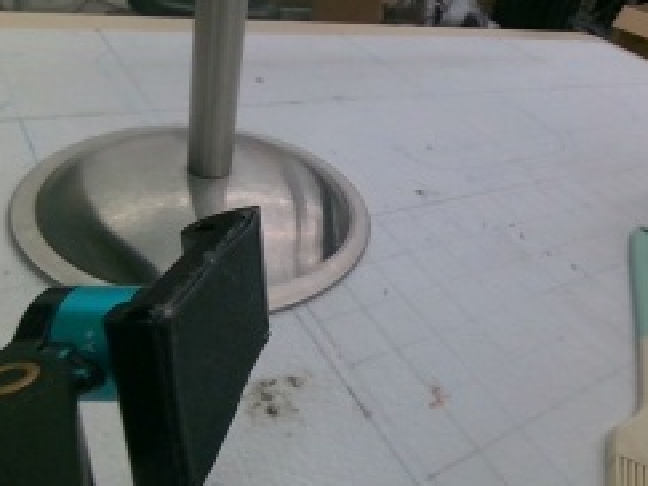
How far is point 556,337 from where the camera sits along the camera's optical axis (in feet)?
0.767

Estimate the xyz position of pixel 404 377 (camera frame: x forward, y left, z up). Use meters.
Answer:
(0.207, -0.029, -0.048)

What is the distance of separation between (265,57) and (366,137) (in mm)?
131

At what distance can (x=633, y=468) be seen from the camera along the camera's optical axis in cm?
18.3

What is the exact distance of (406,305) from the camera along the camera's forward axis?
0.237 meters

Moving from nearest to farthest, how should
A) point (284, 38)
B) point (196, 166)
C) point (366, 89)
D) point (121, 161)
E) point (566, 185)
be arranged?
point (196, 166), point (121, 161), point (566, 185), point (366, 89), point (284, 38)

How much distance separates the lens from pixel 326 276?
24.2 centimetres

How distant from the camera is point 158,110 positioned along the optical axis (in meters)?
0.342

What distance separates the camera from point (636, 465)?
185 mm

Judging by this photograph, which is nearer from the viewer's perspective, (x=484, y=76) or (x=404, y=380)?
(x=404, y=380)

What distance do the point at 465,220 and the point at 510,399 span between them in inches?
4.50

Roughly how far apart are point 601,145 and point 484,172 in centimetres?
13.2

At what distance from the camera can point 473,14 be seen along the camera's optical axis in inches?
96.26

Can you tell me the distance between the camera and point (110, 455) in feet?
0.566

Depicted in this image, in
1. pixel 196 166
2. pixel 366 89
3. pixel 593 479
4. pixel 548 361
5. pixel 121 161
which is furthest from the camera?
pixel 366 89

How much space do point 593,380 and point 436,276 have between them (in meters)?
0.078

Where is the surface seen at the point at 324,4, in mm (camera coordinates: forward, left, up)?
(2290, -4, 954)

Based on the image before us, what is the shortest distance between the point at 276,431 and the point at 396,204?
148 millimetres

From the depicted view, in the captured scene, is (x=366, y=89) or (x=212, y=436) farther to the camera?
(x=366, y=89)

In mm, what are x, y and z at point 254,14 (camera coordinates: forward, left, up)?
(1210, 140, 473)

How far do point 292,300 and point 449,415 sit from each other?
7.3 centimetres

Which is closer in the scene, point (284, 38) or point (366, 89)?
point (366, 89)

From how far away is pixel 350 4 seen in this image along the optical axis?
2.269 meters
